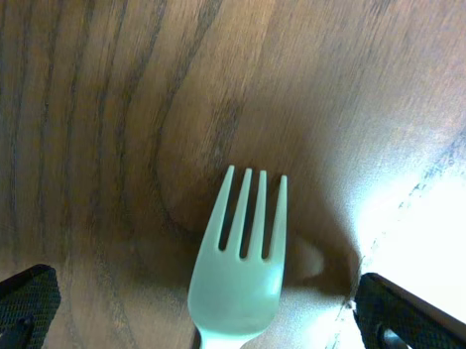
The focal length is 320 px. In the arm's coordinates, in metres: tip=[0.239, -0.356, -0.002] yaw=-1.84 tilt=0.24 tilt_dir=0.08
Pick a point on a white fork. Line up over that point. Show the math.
White fork: at (237, 283)
Where the gripper would land: (203, 295)
Gap right in the image ≈ 0.010 m
Gap up in the image ≈ 0.007 m
Image right, in the arm's axes = (cos(yaw), sin(yaw)) = (cos(-1.84), sin(-1.84)) = (-0.266, -0.964)
Image up, in the arm's axes = (-sin(yaw), cos(yaw)) = (0.964, -0.266)
Move = gap right × image right + gap up × image up = 0.010 × (-0.266, -0.964) + 0.007 × (0.964, -0.266) = (0.004, -0.012) m
Goal = tip + move = (0.239, -0.356) + (0.004, -0.012) = (0.243, -0.368) m
Distance to move = √(0.004² + (-0.012)²) = 0.013 m
Lined up to begin with (within 0.02 m)? 0.013 < 0.02, so yes
